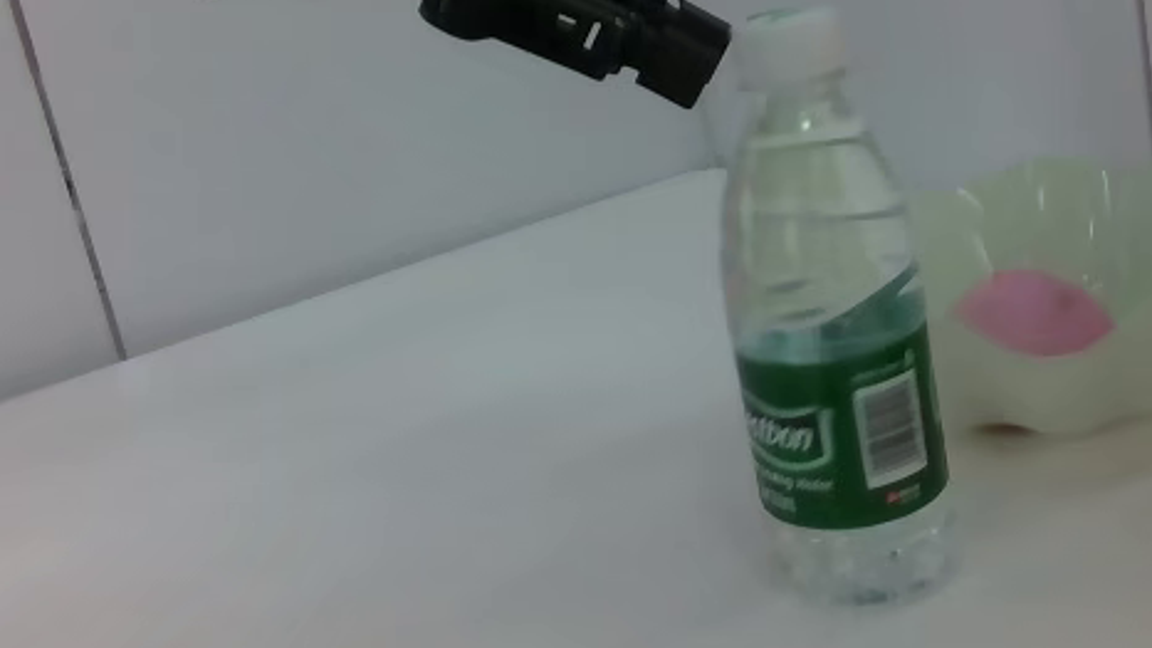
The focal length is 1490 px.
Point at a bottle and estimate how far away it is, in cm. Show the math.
Location: (826, 317)
Edges: (777, 12), (875, 602)
Size in the image = sqrt((875 - 777)**2 + (602 - 12)**2) = 598 px
Actual size ~ 17.7 cm
Depth = focal length * actual size / size in the image = 1490 * 17.7 / 598 = 44.1 cm
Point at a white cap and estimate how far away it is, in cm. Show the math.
Location: (789, 48)
Edges: (735, 56), (842, 38)
Size in the image = sqrt((842 - 735)**2 + (56 - 38)**2) = 109 px
Actual size ~ 3.1 cm
Depth = focal length * actual size / size in the image = 1490 * 3.1 / 109 = 42.4 cm
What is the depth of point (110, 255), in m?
0.879
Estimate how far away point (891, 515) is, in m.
0.439
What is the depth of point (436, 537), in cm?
55.8
